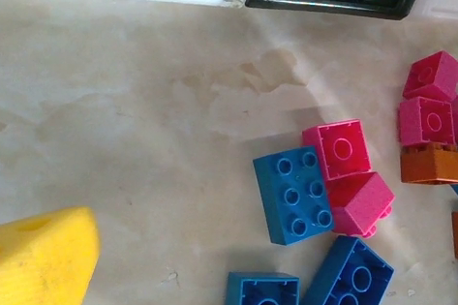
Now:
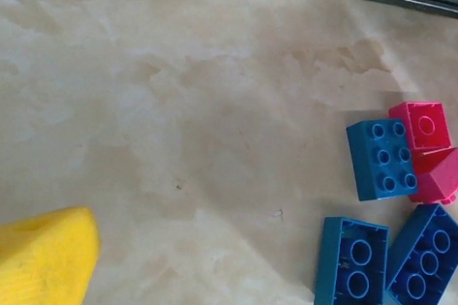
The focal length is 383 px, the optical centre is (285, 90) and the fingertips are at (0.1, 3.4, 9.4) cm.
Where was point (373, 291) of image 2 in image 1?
out of view
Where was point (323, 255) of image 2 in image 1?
out of view
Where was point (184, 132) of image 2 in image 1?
[44, 200]
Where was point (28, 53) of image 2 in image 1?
out of view
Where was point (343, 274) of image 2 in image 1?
out of view
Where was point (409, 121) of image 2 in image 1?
[321, 148]
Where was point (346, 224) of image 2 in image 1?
[248, 284]
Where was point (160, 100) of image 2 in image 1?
[7, 164]
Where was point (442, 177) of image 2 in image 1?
[361, 208]
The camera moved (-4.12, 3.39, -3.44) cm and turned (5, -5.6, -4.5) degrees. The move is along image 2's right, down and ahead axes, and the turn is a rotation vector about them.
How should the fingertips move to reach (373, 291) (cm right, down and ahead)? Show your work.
In image 1: out of view, so can't triangulate
Depth: about 20.3 cm
Right of the camera: about 4.7 cm
Down from the camera: about 10.8 cm
From the fingertips = (right, down, depth) - fingertips = (4.7, 10.8, 20.3) - (0.1, 3.4, 9.4) = (4.6, 7.4, 10.9) cm
Is that point where the fingertips would close? no
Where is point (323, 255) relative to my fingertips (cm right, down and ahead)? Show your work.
In image 1: out of view, so can't triangulate
Depth: about 21.1 cm
Right of the camera = (x - centre x) * depth / focal length = (323 - 285) * 21.1 / 383 = 2.1 cm
Down from the camera = (y - centre y) * depth / focal length = (255 - 90) * 21.1 / 383 = 9.1 cm
From the fingertips = (right, down, depth) - fingertips = (2.1, 9.1, 21.1) - (0.1, 3.4, 9.4) = (2.0, 5.7, 11.7) cm
Is that point where the fingertips would close? no
